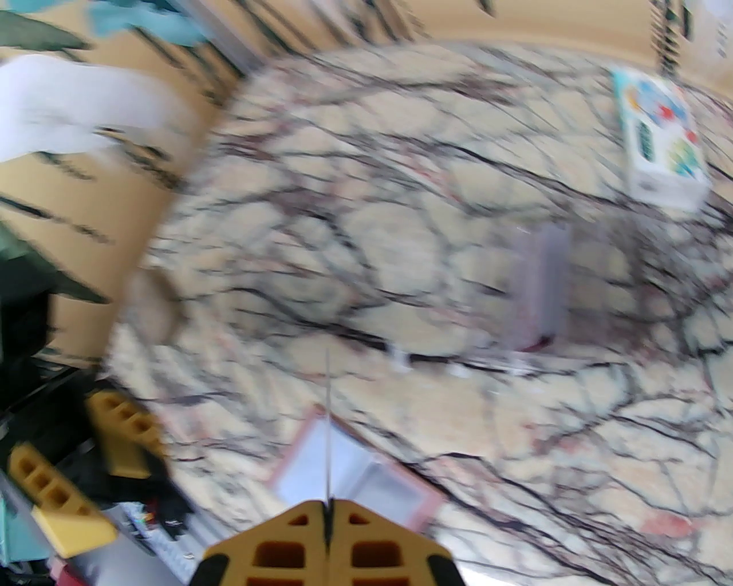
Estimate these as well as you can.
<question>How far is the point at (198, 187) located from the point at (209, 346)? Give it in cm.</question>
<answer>29.2 centimetres</answer>
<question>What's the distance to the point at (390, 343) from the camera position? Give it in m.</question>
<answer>0.352 metres</answer>
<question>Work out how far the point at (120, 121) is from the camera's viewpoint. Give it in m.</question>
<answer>0.558 metres</answer>
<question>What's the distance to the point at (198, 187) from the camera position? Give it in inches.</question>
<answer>23.9 inches</answer>
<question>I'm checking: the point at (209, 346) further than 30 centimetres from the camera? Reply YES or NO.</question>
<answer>YES</answer>
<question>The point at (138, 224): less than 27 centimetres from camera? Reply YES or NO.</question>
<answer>NO</answer>
